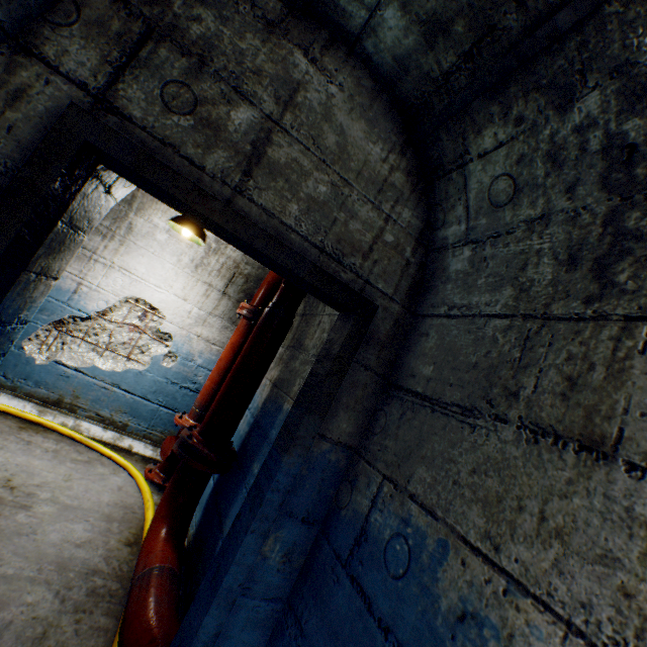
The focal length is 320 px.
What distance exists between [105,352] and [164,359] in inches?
25.4

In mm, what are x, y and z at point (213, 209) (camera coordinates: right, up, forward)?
(-388, 402, 1145)

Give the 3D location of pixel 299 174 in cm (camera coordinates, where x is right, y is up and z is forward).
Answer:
(-10, 60, 129)

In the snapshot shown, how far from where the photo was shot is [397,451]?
121 centimetres

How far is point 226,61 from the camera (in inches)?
46.4

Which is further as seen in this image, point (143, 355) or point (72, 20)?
point (143, 355)

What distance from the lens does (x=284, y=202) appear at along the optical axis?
1.27 metres

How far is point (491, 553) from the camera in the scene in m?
0.79

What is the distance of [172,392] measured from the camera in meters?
4.19

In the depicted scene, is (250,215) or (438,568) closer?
(438,568)

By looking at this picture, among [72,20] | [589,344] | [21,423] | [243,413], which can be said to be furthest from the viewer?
[21,423]

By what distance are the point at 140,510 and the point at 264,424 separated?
1649mm

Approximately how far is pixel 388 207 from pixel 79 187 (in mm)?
1188

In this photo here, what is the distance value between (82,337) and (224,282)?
1.76 meters

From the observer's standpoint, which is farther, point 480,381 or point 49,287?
point 49,287

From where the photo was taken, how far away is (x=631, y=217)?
83 cm

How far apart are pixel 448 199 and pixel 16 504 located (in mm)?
3503

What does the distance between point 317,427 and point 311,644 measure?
2.30 ft

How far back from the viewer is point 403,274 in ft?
4.91

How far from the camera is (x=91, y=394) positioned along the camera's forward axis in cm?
386

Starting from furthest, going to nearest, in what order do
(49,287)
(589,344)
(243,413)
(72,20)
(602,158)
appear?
(243,413)
(49,287)
(72,20)
(602,158)
(589,344)

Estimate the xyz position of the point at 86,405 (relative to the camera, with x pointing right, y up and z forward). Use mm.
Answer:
(-2815, -978, 3842)

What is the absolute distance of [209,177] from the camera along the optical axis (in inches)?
45.9
